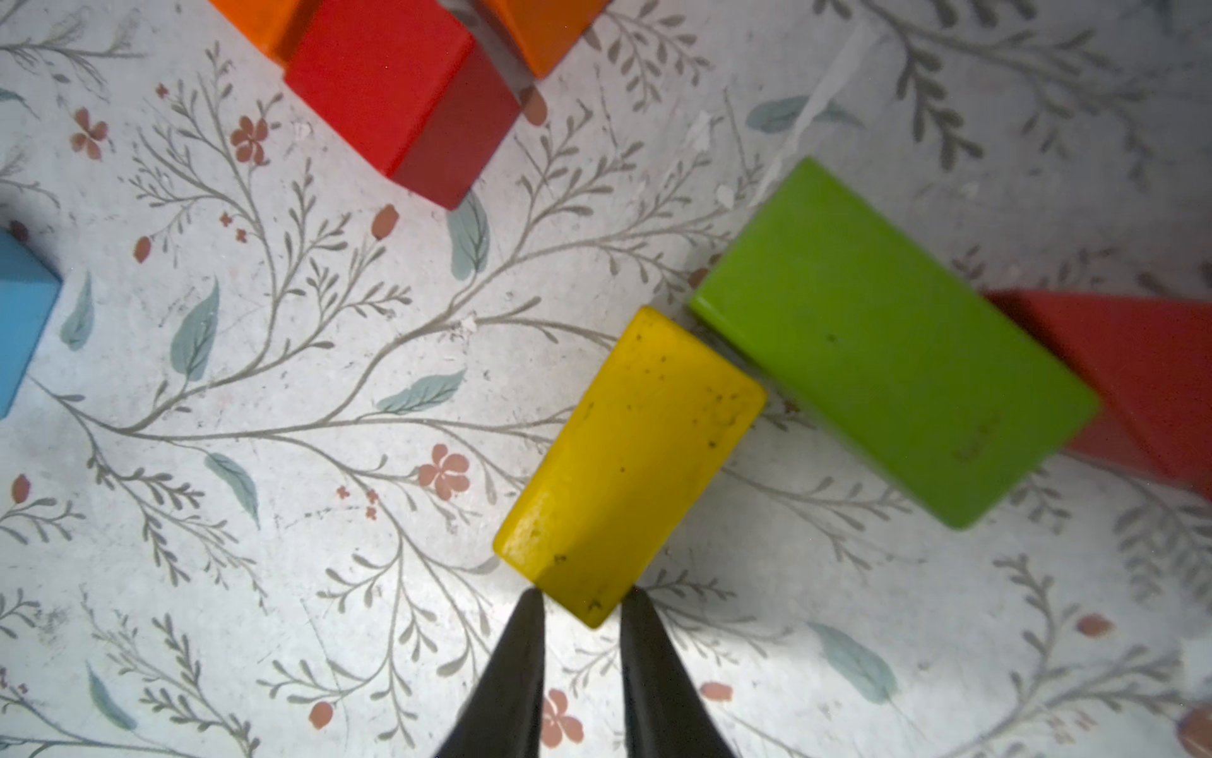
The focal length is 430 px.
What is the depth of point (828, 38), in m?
0.094
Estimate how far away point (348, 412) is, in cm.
12.4
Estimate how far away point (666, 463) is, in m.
0.081
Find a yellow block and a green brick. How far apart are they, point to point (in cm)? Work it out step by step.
Yellow block: pixel (666, 412), depth ≈ 8.0 cm
Green brick: pixel (873, 335), depth ≈ 7.2 cm
Gap across the image ≈ 3.6 cm
Depth gap = 8.0 - 7.2 = 0.8 cm
Total distance = √(gap across the image² + depth gap²) = √(3.6² + 0.8²) = 3.7 cm
